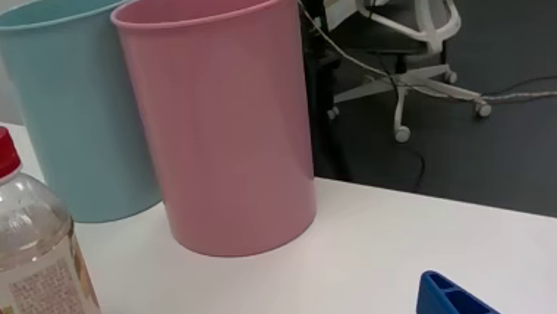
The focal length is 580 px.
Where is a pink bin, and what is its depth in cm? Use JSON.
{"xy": [222, 90], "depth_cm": 45.0}
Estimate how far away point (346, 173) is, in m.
2.19
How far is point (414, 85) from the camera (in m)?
2.57
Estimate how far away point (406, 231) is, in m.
0.51
